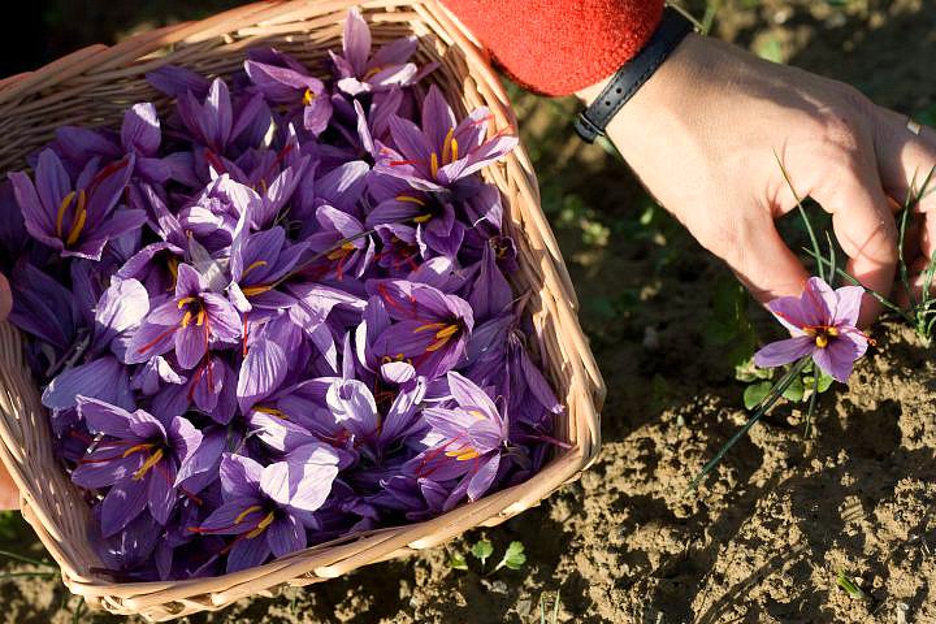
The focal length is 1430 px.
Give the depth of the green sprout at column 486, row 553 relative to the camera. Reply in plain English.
Along the camera's viewing axis, the green sprout at column 486, row 553 is 52.9 centimetres out.
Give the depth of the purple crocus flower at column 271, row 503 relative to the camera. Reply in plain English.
Along the camera's viewing axis, the purple crocus flower at column 271, row 503 is 48.8 centimetres out.
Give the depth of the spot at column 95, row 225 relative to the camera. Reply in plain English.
Along the camera's viewing axis, the spot at column 95, row 225 is 51.7 centimetres out.
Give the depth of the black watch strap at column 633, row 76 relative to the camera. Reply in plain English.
Along the camera's viewing axis, the black watch strap at column 633, row 76 is 52.8 centimetres out.
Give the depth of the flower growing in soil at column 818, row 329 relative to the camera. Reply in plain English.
Along the camera's viewing axis, the flower growing in soil at column 818, row 329 is 49.8 centimetres out.
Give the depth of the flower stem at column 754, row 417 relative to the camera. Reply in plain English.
Along the camera's viewing axis, the flower stem at column 754, row 417 is 51.0 centimetres out.
